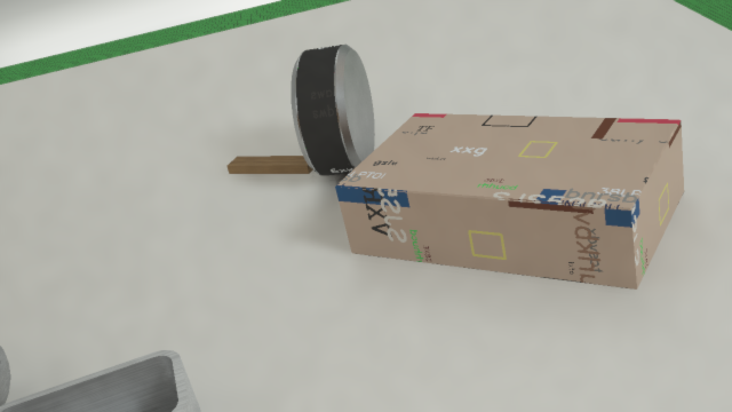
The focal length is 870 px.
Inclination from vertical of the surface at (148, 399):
0 degrees
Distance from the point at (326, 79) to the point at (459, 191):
14.5 centimetres
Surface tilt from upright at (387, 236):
0 degrees
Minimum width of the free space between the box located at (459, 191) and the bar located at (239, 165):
8.8 centimetres
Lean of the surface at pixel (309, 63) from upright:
71 degrees
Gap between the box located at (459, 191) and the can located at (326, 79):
3.4 centimetres
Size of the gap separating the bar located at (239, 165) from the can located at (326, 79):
0.7 centimetres
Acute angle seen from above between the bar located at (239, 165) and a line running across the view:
24 degrees
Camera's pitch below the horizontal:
27 degrees
